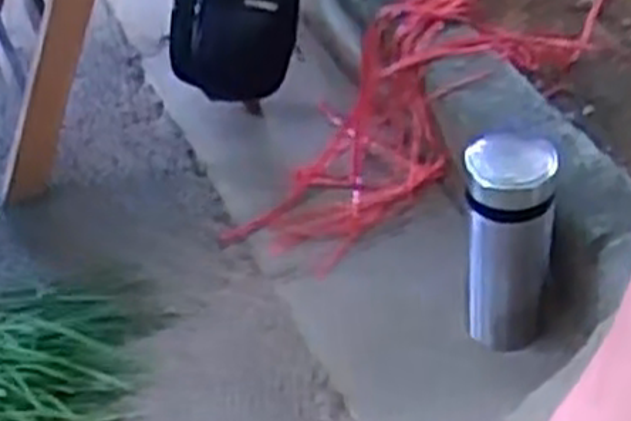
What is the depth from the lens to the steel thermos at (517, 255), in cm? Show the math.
Edge pixels: (511, 131), (511, 350)
Real size across the line of sight ≈ 21.7 cm
Apparent size = 350 - 131 = 219 px
Focal length ≈ 1040 px
Depth = focal length · real size / apparent size = 1040 · 21.7 / 219 = 103.1 cm
